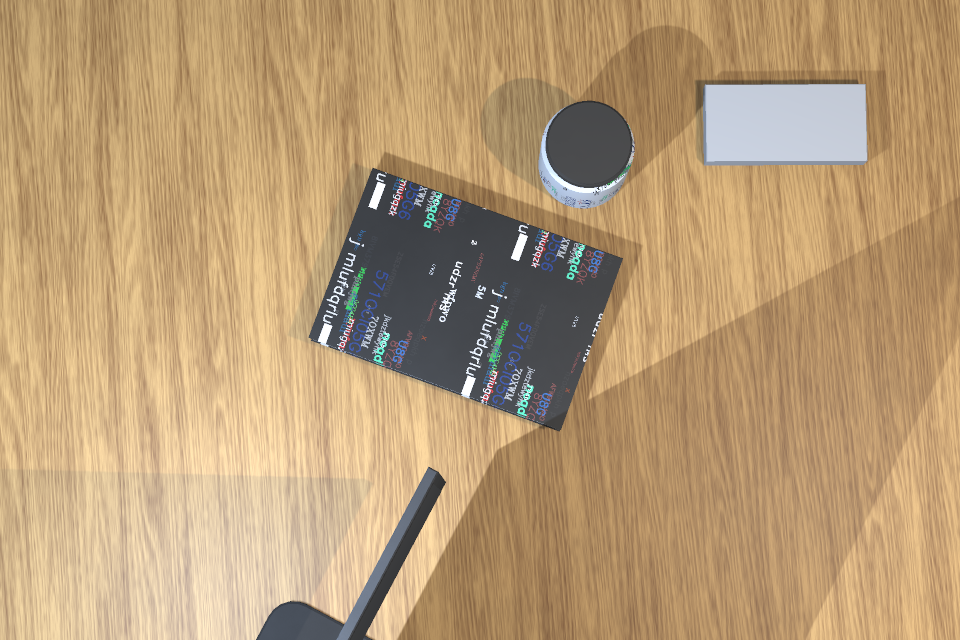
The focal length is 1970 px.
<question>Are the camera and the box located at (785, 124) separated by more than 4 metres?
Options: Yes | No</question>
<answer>No</answer>
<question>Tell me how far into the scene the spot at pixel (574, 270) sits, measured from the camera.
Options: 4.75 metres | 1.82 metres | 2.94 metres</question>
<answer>1.82 metres</answer>
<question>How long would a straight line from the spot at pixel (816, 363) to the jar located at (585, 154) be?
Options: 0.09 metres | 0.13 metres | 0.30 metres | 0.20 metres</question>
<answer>0.30 metres</answer>
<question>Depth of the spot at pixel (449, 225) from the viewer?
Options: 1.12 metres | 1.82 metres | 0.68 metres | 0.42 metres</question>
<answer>1.82 metres</answer>
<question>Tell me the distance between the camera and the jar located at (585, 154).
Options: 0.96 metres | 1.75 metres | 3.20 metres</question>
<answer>1.75 metres</answer>
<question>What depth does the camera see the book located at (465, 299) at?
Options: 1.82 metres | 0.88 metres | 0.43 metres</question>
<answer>1.82 metres</answer>
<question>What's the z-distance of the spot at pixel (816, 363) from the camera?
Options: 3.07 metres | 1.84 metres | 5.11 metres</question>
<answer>1.84 metres</answer>
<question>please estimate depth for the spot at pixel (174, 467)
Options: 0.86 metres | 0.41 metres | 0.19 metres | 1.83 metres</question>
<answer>1.83 metres</answer>
